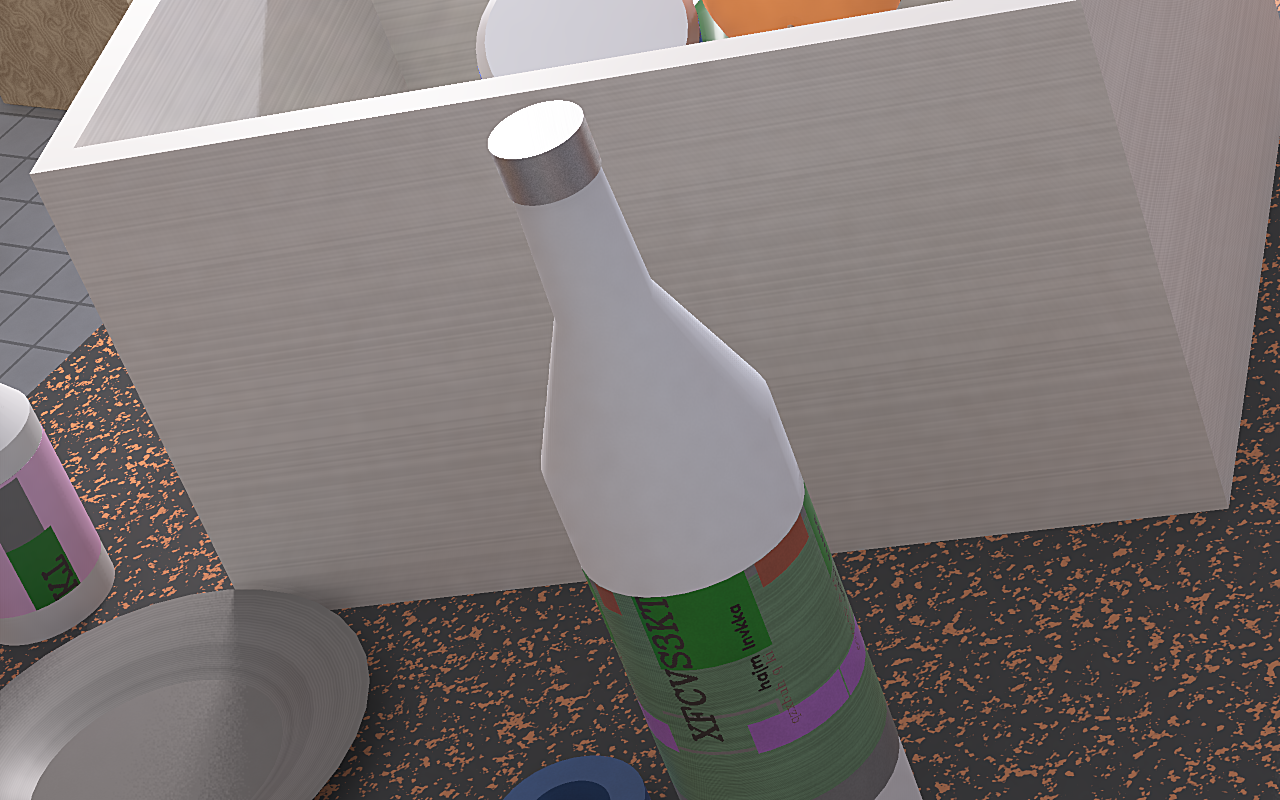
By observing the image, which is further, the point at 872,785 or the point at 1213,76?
the point at 1213,76

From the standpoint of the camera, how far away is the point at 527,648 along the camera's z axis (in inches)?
54.36

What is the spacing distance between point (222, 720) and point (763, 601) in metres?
0.341

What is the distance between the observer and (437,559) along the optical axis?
141.3cm

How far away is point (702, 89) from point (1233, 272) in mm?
246

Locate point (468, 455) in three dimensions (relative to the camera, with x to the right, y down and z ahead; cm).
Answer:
(-6.5, 2.1, 137.6)

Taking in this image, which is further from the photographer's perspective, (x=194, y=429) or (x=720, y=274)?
(x=194, y=429)

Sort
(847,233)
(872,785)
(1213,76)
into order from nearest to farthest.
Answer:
(872,785) → (847,233) → (1213,76)

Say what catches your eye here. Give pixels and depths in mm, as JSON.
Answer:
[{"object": "bottle", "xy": [689, 509], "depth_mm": 1105}]

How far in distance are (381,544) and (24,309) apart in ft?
5.407

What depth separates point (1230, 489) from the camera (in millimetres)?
1321

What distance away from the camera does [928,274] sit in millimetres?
1277

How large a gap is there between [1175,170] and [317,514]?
1.183 feet

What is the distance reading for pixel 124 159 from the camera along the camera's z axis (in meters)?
1.322

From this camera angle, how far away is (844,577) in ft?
4.440

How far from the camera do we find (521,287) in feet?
4.330

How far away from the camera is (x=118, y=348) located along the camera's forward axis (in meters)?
1.380

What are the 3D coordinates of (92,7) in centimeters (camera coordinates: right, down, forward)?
(-47.5, -34.1, 314.3)
